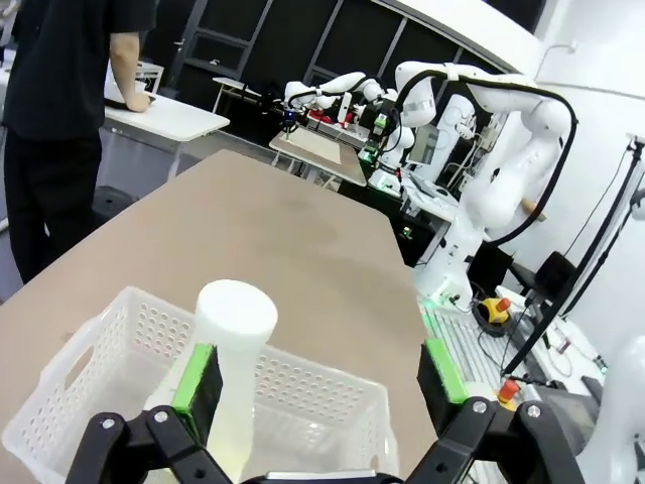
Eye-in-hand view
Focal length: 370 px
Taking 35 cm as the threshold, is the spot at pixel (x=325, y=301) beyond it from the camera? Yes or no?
yes
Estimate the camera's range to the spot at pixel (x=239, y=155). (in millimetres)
around 1127 mm
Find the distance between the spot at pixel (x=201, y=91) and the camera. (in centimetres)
around 464.3 cm
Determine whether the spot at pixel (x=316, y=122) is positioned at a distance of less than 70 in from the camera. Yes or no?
no
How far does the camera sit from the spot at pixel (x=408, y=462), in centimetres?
around 36.8 cm
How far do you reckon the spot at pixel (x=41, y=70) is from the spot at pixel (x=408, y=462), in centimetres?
around 121.5 cm
